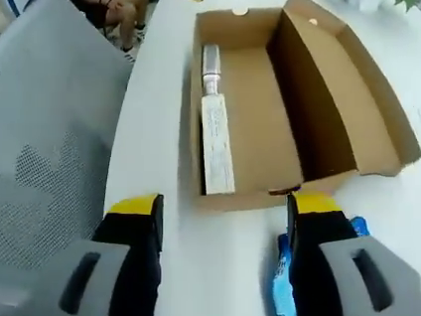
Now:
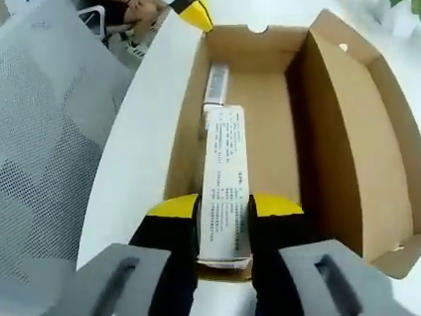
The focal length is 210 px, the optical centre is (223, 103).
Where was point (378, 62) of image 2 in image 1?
[346, 32]
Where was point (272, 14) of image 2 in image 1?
[248, 0]
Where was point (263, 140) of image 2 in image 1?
[256, 101]
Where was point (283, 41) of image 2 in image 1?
[262, 20]
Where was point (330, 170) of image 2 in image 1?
[316, 113]
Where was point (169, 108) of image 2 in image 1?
[170, 86]
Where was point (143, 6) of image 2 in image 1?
[123, 6]
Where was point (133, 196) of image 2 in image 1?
[149, 164]
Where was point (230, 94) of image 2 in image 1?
[223, 68]
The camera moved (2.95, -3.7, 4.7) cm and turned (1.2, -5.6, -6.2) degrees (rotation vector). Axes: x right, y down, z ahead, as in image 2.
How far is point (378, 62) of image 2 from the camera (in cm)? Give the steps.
In image 1: (346, 32)
Lens distortion: too large to triangulate
Depth ≈ 28.7 cm
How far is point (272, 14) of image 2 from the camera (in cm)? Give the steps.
In image 1: (248, 0)
Lens distortion: too large to triangulate
Depth ≈ 47.4 cm
